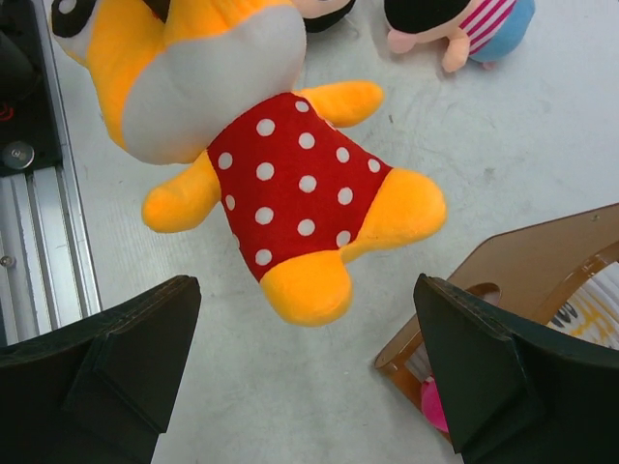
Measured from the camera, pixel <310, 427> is 372 millimetres away.
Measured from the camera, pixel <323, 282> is 165 millimetres away.
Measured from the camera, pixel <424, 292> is 140 millimetres away.
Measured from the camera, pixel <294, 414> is 372 millimetres away.
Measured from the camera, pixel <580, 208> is 441 millimetres away.
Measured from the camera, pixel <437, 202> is 171 millimetres away.
